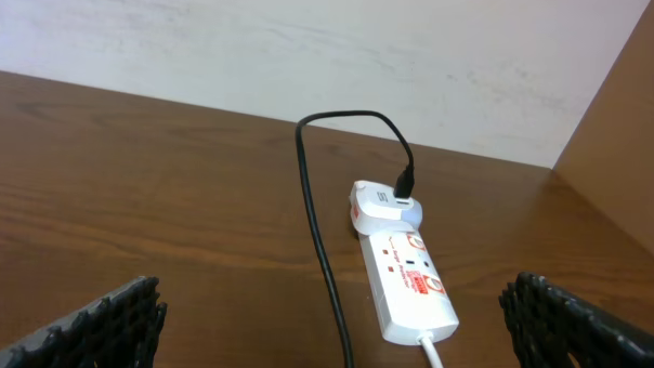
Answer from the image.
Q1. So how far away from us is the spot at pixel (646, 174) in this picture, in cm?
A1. Roughly 51.6 centimeters from the viewpoint.

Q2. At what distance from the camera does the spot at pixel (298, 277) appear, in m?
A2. Somewhere near 0.320 meters.

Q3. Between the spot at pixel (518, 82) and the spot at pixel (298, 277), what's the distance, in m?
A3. roughly 0.530 meters

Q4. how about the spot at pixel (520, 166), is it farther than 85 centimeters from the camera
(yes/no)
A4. no

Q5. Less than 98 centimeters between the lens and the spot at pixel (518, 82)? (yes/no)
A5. yes

